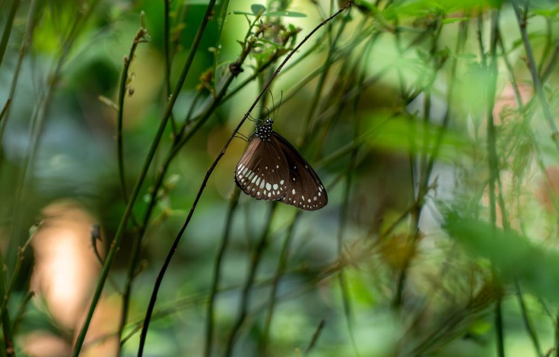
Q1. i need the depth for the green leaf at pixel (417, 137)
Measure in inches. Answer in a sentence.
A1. The estimated depth of the green leaf at pixel (417, 137) from the camera is 17.4 in.

